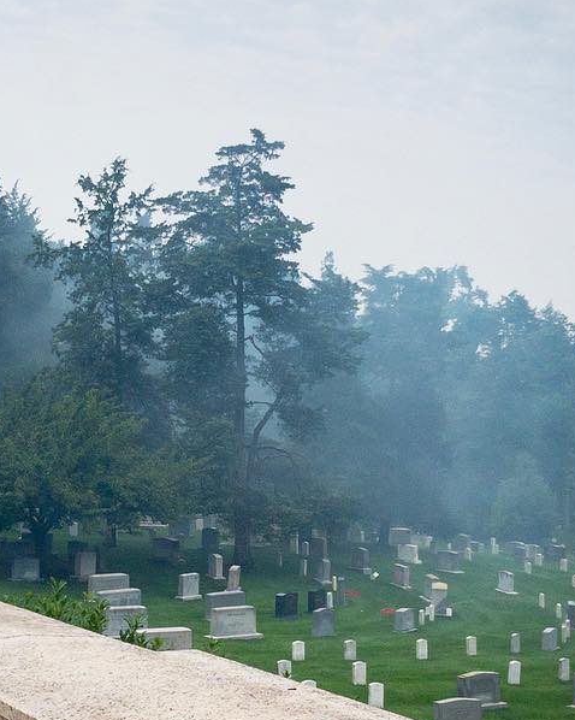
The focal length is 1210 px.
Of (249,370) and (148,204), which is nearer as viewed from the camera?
(148,204)

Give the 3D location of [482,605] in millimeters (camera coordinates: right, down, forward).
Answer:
(6163, 7789, 40005)

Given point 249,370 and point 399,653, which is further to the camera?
point 249,370

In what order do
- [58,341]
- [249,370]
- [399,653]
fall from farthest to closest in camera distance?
[249,370], [58,341], [399,653]

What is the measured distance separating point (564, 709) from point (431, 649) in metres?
6.40

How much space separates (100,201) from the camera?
52215 millimetres

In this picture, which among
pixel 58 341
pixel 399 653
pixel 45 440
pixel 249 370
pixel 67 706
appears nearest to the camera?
pixel 67 706

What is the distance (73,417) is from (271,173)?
16.6 meters

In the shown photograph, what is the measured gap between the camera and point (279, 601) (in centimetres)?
3455

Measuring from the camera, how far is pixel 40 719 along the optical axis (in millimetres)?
2266

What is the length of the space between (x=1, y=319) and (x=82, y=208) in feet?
39.6

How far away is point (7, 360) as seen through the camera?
61438 millimetres

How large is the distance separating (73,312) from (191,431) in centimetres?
752

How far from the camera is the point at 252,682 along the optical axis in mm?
2767

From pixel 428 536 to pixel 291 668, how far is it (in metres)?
36.0

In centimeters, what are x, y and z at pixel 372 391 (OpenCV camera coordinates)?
(520, 194, 7704)

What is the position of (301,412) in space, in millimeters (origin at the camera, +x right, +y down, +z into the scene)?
(515, 2143, 50776)

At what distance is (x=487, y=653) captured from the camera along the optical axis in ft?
104

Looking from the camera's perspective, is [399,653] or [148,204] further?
[148,204]

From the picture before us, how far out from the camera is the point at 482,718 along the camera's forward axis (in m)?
23.3

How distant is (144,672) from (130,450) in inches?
1535

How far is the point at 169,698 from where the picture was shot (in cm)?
253

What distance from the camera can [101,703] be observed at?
2431 mm
